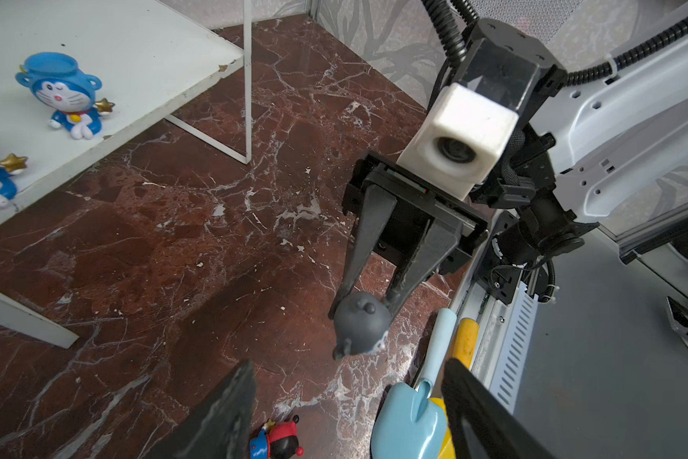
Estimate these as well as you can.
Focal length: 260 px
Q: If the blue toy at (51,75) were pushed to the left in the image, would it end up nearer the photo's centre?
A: no
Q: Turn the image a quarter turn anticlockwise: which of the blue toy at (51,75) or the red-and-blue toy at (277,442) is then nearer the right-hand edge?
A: the red-and-blue toy
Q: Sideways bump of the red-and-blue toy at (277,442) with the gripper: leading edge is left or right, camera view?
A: left
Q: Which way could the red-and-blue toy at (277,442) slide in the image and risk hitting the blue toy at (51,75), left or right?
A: left
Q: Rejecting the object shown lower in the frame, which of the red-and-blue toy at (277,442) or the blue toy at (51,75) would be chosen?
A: the blue toy
